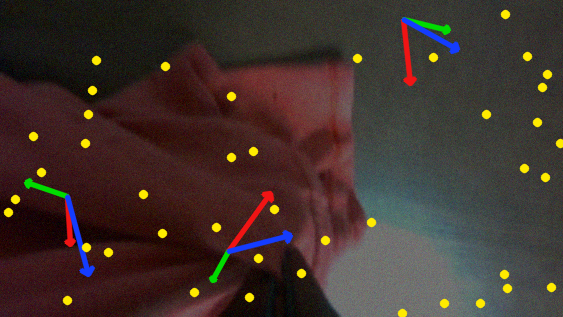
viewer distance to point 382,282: 195 mm
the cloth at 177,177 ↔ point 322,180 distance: 79 mm
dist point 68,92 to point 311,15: 143 mm
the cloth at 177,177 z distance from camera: 132 mm
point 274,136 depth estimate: 158 mm
